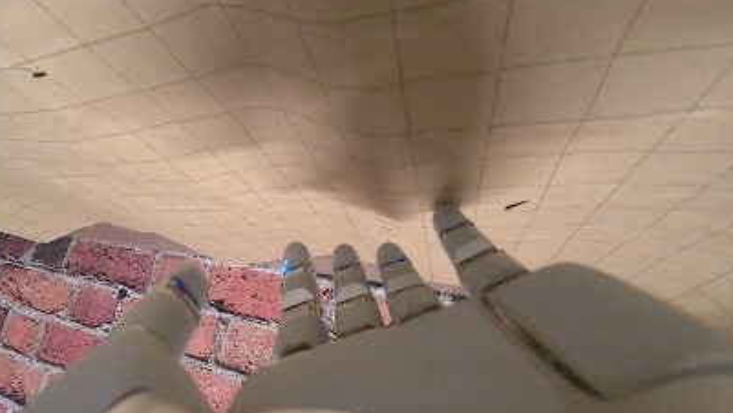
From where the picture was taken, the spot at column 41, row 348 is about 587 mm away.
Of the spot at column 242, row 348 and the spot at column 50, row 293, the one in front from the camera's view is the spot at column 242, row 348.
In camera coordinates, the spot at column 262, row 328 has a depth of 522 mm.
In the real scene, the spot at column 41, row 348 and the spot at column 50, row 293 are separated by 86 mm, point to point.
